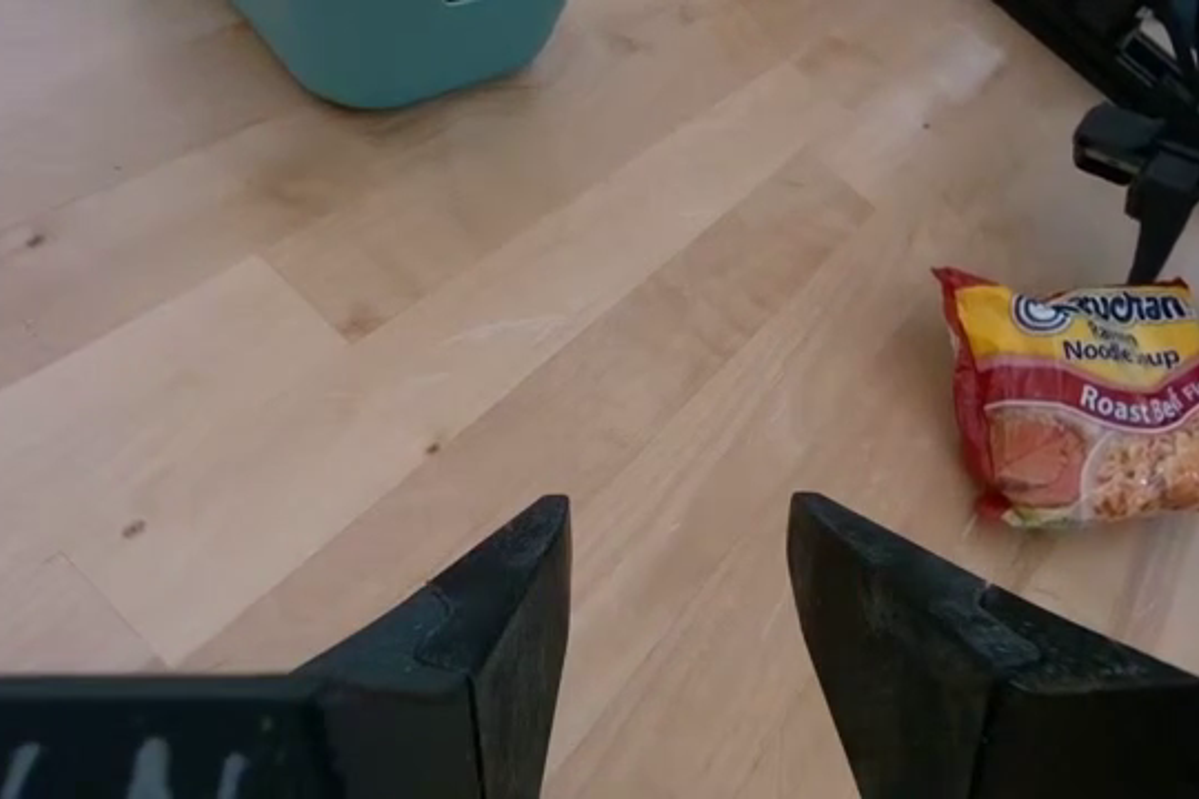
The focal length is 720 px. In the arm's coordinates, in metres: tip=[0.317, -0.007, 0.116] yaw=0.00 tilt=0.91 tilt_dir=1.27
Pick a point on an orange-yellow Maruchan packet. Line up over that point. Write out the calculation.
Orange-yellow Maruchan packet: pixel (1089, 391)
Where the gripper would land: (500, 659)
Error right in the picture ≈ 0.223 m
Error up in the picture ≈ 0.109 m
Picture right, in the arm's axes = (cos(yaw), sin(yaw)) = (cos(0.00), sin(0.00)) = (1.000, 0.000)
Picture up, in the arm's axes = (-sin(yaw), cos(yaw)) = (0.000, 1.000)
Move = error right · picture right + error up · picture up = 0.223 · (1.000, 0.000) + 0.109 · (0.000, 1.000) = (0.223, 0.109) m
Target = tip + move = (0.317, -0.007) + (0.223, 0.109) = (0.540, 0.102) m
Distance to move = √(0.223² + 0.109²) = 0.248 m
Lined up before moving (within 0.02 m)? 0.248 ≥ 0.02, so no
